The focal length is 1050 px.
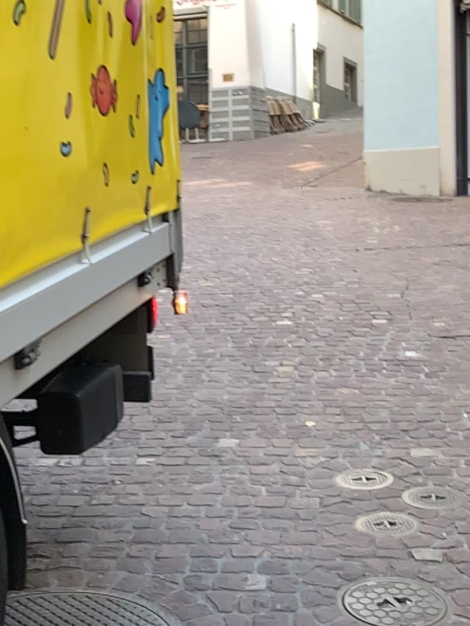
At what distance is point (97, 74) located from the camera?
9.08ft

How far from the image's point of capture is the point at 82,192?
107 inches

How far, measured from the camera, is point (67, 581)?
3.04m

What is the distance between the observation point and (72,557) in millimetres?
3192

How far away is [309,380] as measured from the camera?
4968mm

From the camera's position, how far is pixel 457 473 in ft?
12.4

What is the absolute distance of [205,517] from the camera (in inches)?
136
